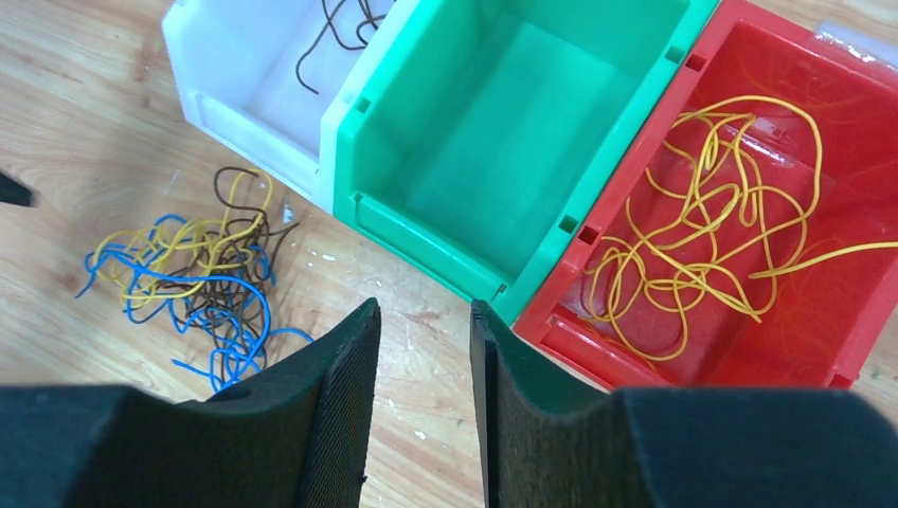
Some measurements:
From the gripper, is the white bin at x=238, y=41 toward the right or left edge of the image?
Options: right | left
left
How should the white bin at x=238, y=41 be displaced, using the camera's left/right, up/down and forward/back directions, so that it sits where the glossy red plastic bin at x=756, y=57 is?
Options: 0.269 meters left / 0.041 meters down / 0.073 meters back | 0.269 meters right / 0.041 meters down / 0.073 meters back | 0.269 meters right / 0.041 meters up / 0.073 meters back | 0.269 meters left / 0.041 meters up / 0.073 meters back
0.269 meters right / 0.041 meters down / 0.073 meters back
